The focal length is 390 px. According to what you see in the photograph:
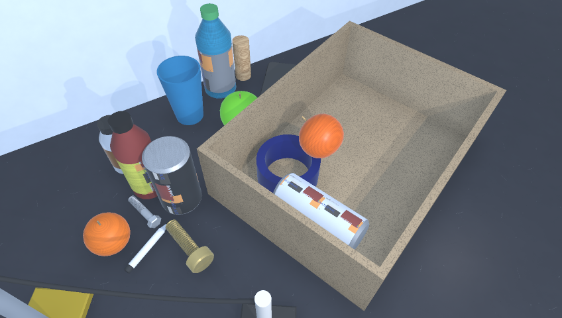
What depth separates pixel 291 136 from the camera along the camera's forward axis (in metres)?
0.660

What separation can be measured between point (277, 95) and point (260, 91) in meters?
0.164

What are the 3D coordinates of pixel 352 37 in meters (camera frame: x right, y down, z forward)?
(0.136, -0.233, 0.752)

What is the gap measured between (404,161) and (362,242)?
0.179 meters

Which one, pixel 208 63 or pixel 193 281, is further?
pixel 208 63

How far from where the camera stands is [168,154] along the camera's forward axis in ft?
1.785

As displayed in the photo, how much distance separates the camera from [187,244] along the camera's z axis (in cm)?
56.5

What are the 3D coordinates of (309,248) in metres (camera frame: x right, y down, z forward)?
(0.038, 0.120, 0.523)

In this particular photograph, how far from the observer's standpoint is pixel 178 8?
3.017 ft

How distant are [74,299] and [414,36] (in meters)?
0.849

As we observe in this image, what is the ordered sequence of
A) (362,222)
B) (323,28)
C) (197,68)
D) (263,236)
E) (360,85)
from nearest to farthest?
(362,222)
(263,236)
(197,68)
(360,85)
(323,28)

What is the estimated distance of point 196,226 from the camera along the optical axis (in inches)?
24.16

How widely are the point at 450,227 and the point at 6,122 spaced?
37.64 inches

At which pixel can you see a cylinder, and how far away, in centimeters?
(242, 57), 76.9 centimeters

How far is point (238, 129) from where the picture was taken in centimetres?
59.7

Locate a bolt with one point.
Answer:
(145,212)

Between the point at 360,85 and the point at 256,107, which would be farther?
the point at 360,85

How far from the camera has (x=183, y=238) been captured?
0.572m

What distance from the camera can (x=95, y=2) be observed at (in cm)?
81.3

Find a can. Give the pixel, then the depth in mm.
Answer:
(172, 174), 537 mm
